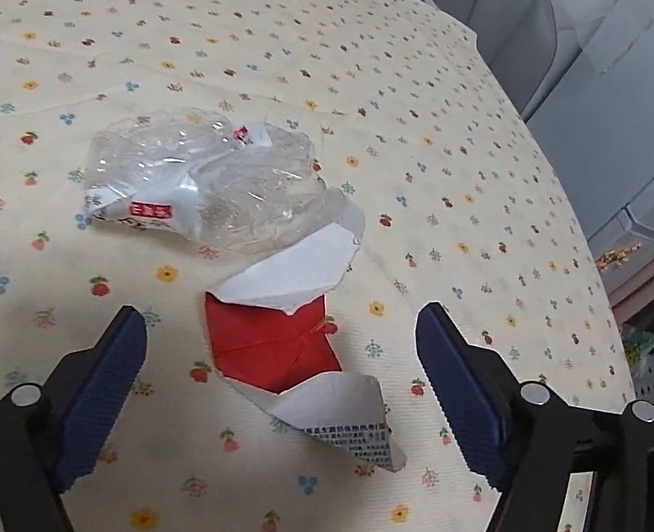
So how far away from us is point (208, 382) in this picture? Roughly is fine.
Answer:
13 centimeters
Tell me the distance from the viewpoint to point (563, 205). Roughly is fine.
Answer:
34 centimeters
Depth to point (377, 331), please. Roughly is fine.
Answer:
18 centimeters
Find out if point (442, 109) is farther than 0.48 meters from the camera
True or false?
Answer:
false
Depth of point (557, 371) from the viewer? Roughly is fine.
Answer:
22 centimeters
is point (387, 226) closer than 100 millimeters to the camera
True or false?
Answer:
false
